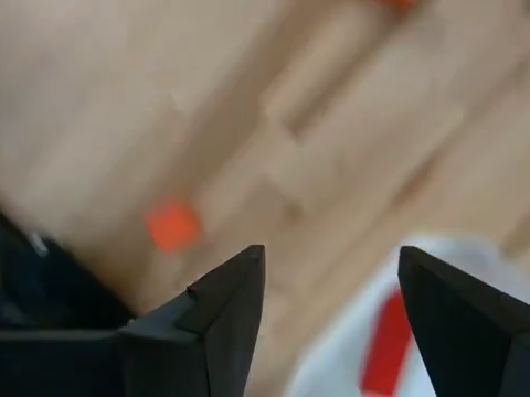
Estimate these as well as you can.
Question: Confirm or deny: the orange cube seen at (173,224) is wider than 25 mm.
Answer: yes

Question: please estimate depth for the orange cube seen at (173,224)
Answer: around 310 mm

